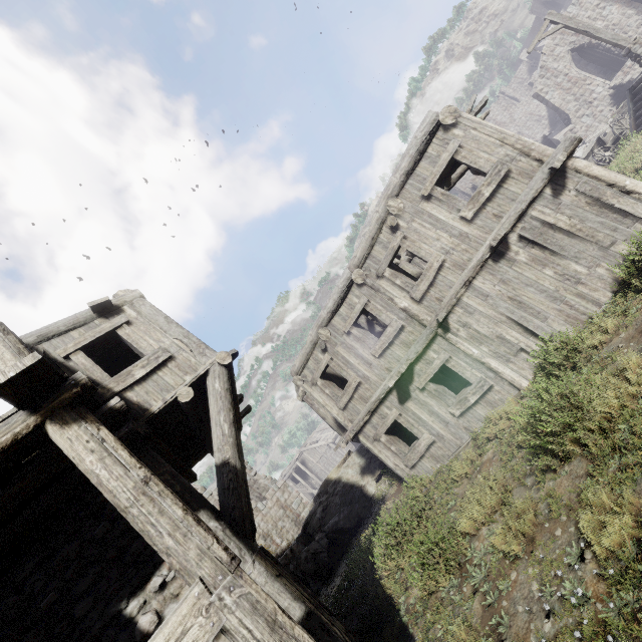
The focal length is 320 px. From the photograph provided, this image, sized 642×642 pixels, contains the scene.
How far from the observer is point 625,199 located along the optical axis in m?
6.45

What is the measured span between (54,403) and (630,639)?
6.02m

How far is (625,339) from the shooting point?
5617 mm

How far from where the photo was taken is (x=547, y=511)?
4.62 m

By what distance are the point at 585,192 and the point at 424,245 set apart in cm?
336

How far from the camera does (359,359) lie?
33.3ft

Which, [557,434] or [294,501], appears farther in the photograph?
[294,501]

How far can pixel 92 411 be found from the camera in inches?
179

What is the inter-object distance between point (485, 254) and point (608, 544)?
5966 millimetres

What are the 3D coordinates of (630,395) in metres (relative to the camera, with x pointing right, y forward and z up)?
(4.36, 4.53, -1.05)

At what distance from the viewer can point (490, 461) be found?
7.11m

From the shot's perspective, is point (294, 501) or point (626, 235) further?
point (294, 501)

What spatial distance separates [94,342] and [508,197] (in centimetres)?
956

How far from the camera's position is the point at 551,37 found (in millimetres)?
25422

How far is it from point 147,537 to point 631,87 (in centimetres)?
2244

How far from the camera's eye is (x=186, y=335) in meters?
6.91

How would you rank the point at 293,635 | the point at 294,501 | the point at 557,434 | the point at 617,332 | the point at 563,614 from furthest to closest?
the point at 294,501 → the point at 617,332 → the point at 557,434 → the point at 563,614 → the point at 293,635

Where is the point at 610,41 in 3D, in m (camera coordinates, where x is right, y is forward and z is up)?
(12.21, 13.54, 11.78)

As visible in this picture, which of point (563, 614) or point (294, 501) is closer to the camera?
point (563, 614)

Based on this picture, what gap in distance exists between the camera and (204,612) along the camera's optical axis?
2793 millimetres

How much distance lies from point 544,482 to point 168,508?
5410 millimetres

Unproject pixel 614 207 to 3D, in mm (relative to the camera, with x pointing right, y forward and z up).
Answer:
(6024, 6590, 2337)

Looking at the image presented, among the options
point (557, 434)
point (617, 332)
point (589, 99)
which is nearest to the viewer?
point (557, 434)
